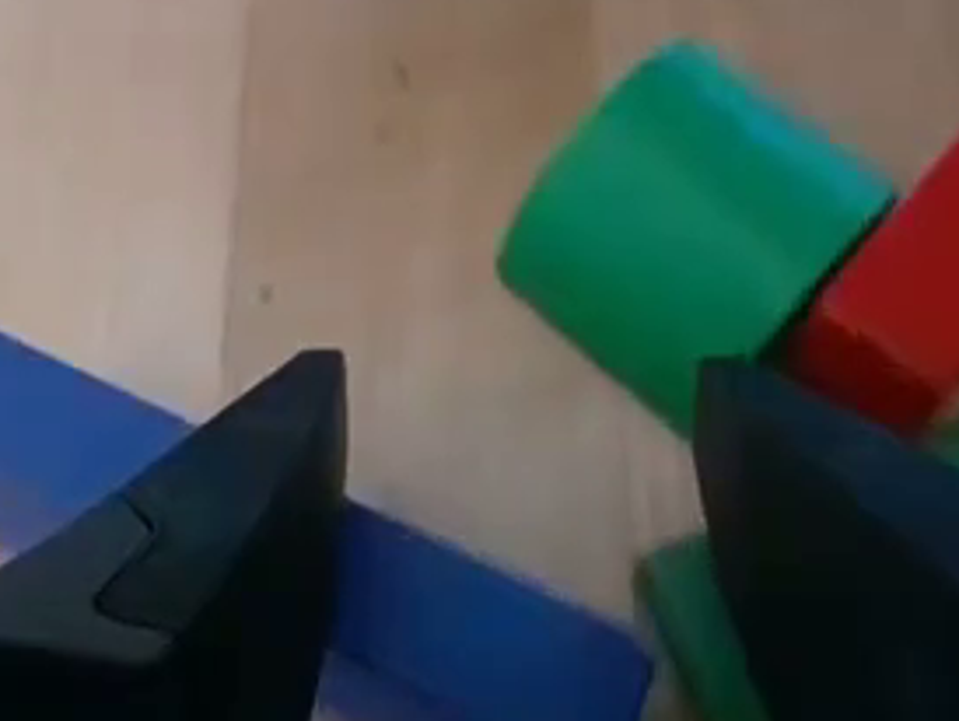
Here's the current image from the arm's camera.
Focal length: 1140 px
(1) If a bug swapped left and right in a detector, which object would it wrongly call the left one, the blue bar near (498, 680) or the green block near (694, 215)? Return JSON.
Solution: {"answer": "the green block"}
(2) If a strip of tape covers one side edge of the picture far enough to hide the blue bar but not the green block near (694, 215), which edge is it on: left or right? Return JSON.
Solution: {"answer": "left"}
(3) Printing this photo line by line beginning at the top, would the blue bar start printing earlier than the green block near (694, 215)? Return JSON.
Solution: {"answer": "no"}
